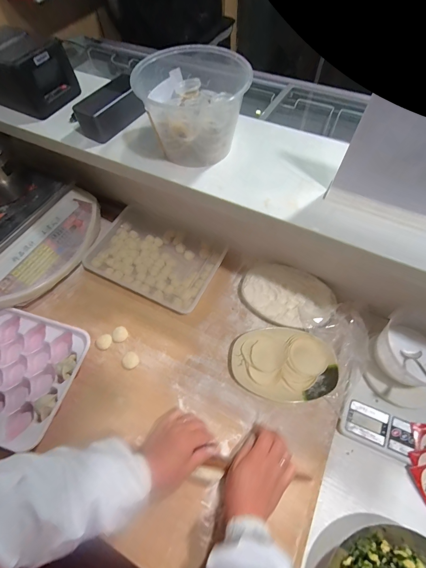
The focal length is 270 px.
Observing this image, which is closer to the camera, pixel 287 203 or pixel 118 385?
pixel 287 203

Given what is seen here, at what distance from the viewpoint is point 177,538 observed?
423mm

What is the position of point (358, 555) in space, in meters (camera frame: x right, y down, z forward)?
(0.214, 0.401, 0.405)

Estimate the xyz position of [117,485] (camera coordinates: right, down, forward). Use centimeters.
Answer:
(-12.4, 26.0, 35.4)

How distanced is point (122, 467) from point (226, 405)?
206mm

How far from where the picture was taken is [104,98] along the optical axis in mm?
462

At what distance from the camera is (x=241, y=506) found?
0.40 m

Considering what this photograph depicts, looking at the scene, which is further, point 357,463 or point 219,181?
point 357,463

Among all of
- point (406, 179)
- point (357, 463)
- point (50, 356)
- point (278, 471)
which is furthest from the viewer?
point (50, 356)

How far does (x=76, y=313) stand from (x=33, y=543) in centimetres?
39.9

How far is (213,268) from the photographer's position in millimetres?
618

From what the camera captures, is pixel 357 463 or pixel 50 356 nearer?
pixel 357 463

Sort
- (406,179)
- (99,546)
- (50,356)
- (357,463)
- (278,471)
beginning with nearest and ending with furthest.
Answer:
(406,179)
(278,471)
(357,463)
(50,356)
(99,546)

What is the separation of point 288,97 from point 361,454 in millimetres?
1115

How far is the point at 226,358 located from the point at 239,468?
18.6cm

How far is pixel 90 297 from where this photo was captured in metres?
0.62

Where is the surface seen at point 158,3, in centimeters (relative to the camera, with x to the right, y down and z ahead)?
(-23.1, -118.7, 116.0)

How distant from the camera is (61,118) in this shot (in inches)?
20.56

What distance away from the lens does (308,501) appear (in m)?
0.44

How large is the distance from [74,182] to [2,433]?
1.741 ft

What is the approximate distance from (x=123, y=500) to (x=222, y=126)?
528 millimetres

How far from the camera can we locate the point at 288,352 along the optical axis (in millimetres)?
528

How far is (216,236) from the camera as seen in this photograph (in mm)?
632
